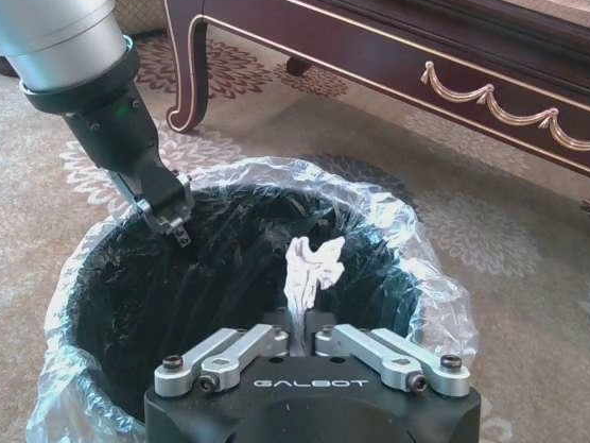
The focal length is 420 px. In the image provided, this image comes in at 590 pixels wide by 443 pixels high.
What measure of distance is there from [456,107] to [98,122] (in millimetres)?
692

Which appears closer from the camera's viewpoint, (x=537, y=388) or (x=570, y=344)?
(x=537, y=388)

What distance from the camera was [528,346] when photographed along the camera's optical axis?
0.831 meters

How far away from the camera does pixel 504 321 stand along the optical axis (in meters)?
0.868

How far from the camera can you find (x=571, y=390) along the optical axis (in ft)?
2.532

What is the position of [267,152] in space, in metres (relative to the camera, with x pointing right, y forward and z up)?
(-0.076, 1.156, 0.191)

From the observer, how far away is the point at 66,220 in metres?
0.787

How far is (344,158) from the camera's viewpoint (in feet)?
4.050

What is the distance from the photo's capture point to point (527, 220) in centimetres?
120.9

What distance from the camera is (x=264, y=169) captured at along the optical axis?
1.139 feet

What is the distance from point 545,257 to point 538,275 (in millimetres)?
97

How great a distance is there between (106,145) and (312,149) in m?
0.969

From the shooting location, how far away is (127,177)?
32.1 cm

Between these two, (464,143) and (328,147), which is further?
(464,143)

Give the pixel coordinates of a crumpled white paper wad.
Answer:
(313, 266)

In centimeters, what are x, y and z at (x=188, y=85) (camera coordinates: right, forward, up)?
(-27.1, 104.4, 34.5)

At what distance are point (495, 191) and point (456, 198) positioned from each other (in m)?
0.173

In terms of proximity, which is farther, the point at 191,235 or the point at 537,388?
the point at 537,388
